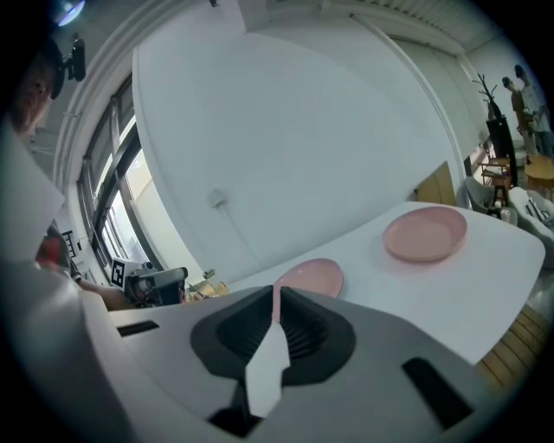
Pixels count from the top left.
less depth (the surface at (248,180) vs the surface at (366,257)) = surface at (366,257)
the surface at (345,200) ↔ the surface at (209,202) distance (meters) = 0.76
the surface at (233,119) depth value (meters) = 0.60
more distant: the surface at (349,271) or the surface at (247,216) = surface at (247,216)
